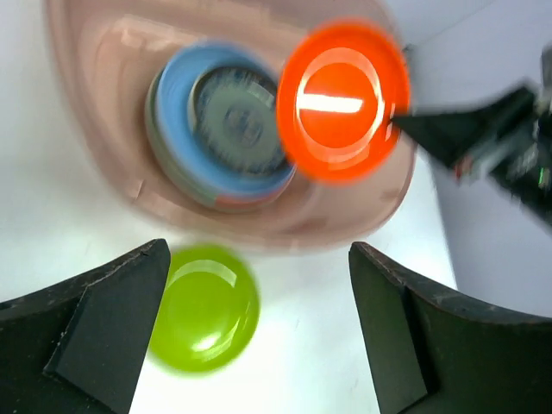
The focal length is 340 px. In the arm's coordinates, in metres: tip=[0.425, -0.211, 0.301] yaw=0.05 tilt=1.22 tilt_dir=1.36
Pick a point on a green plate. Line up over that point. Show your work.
Green plate: at (204, 307)
Where the gripper would land: (124, 277)
Error right in the picture ≈ 0.094 m
Error up in the picture ≈ -0.033 m
Picture right, in the arm's axes = (cos(yaw), sin(yaw)) = (cos(0.05), sin(0.05)) = (0.999, 0.050)
Picture up, in the arm's axes = (-sin(yaw), cos(yaw)) = (-0.050, 0.999)
Move = error right * picture right + error up * picture up = 0.094 * (0.999, 0.050) + (-0.033) * (-0.050, 0.999) = (0.096, -0.028) m
Goal = tip + move = (0.425, -0.211) + (0.096, -0.028) = (0.521, -0.239) m
Distance to move = sqrt(0.096^2 + (-0.028)^2) = 0.100 m
Lined up before the move (within 0.02 m)? 0.100 >= 0.02, so no
